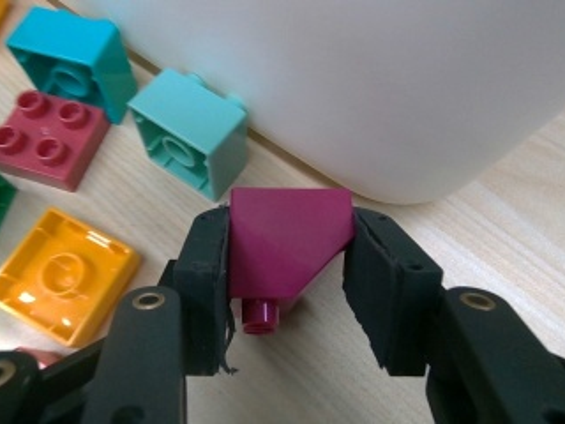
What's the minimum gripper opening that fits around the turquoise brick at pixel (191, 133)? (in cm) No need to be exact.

4

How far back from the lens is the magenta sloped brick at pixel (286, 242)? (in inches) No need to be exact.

3

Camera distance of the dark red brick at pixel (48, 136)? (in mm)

130

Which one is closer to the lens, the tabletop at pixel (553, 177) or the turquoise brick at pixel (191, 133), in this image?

turquoise brick

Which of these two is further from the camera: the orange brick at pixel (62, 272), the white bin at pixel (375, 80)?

orange brick

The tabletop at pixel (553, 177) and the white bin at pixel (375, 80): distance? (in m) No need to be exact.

0.11

